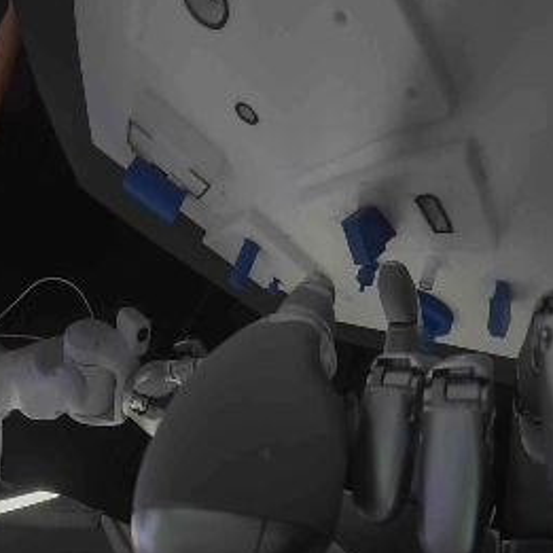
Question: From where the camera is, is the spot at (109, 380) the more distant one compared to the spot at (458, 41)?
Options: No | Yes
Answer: Yes

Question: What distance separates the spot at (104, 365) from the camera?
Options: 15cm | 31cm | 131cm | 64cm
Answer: 31cm

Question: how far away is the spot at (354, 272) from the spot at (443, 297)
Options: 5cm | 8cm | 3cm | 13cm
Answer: 8cm

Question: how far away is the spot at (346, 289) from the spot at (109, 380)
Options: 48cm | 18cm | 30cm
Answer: 30cm

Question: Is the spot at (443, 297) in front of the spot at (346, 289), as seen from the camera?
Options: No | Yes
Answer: Yes

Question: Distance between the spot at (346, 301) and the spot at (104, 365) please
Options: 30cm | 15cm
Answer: 30cm

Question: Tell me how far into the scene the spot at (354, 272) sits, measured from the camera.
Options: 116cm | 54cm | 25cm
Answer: 25cm

